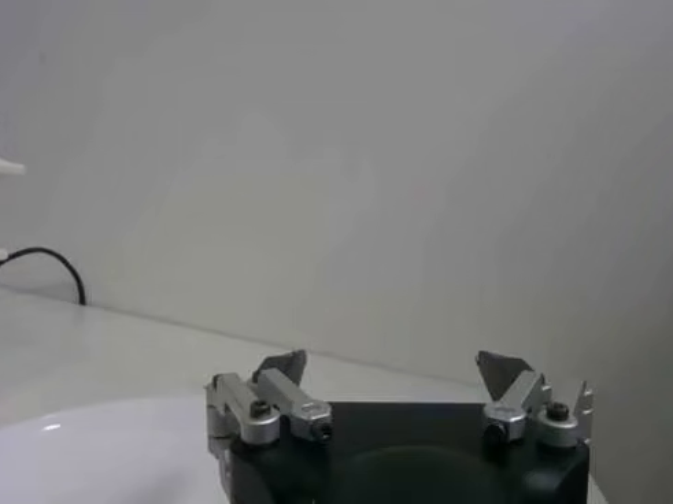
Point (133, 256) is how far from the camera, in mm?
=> About 638 millimeters from the camera.
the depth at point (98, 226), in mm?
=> Approximately 645 millimeters.
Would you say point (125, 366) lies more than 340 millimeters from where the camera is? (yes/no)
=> yes
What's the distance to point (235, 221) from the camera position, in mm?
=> It's roughly 601 millimeters from the lens.
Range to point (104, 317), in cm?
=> About 61.5 centimeters from the camera.
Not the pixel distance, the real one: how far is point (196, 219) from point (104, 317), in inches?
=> Roughly 6.9 inches.
